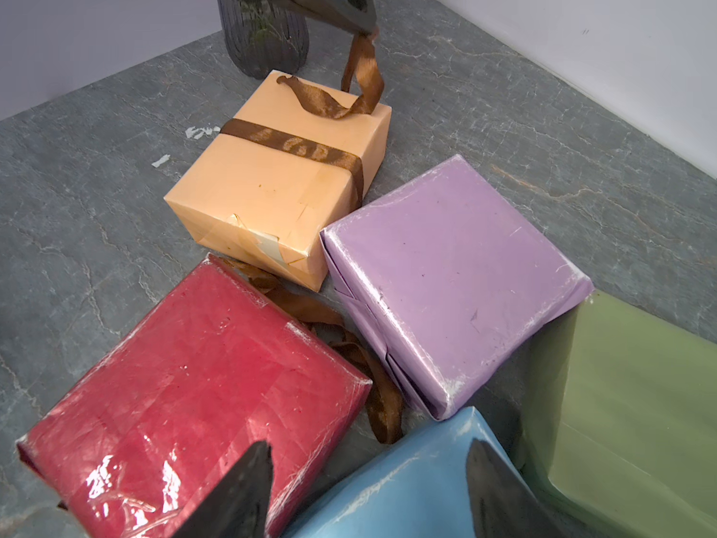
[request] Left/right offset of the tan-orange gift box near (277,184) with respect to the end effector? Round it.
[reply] Left by 7 centimeters.
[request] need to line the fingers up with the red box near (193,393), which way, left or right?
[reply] Left.
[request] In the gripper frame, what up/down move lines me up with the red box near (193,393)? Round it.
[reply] Down by 5 centimeters.
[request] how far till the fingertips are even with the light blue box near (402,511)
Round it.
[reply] 3 centimeters.
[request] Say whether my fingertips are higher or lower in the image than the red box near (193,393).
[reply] Lower.
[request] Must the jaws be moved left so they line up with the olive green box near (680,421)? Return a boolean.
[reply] False
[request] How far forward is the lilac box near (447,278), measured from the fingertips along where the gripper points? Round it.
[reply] 13 centimeters.
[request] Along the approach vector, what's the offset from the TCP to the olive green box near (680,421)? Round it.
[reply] 8 centimeters.
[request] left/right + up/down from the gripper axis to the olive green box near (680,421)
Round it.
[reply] Right by 19 centimeters / down by 7 centimeters.
